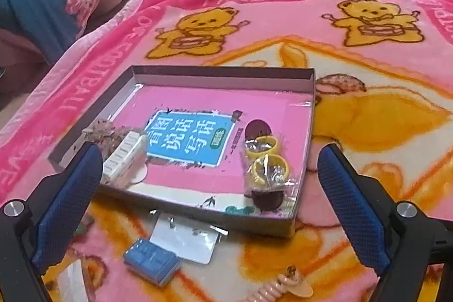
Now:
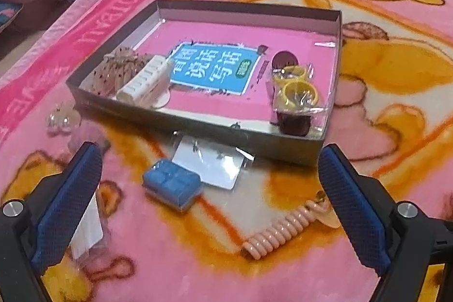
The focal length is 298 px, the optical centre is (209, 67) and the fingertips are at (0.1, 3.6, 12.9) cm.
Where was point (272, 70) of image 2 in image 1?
[245, 141]
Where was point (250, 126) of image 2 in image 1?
[225, 201]
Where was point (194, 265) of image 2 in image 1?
out of view
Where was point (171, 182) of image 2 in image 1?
[149, 262]
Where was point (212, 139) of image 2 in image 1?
[187, 217]
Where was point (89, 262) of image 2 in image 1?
out of view
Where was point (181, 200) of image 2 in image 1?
[160, 277]
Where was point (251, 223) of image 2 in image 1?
[227, 296]
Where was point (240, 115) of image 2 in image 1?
[214, 189]
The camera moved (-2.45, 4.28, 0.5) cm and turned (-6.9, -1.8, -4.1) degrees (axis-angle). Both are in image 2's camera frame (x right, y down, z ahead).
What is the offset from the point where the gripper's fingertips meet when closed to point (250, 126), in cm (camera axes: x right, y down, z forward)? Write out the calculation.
Match in image 1: (225, 201)
Lens distortion: too large to triangulate
Depth by eye: about 29.2 cm
Right of the camera: about 4.2 cm
Down from the camera: about 5.9 cm
Offset = (right, down, depth) - fingertips = (4.2, 5.9, 29.2) - (0.1, 3.6, 12.9) = (4.1, 2.3, 16.3) cm
Between the fingers? no
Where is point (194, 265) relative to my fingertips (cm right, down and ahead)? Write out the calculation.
Match in image 1: out of view, so can't triangulate
Depth by eye: about 18.6 cm
Right of the camera: about -1.1 cm
Down from the camera: about 14.7 cm
Offset = (right, down, depth) - fingertips = (-1.1, 14.7, 18.6) - (0.1, 3.6, 12.9) = (-1.2, 11.1, 5.7) cm
Between the fingers? no
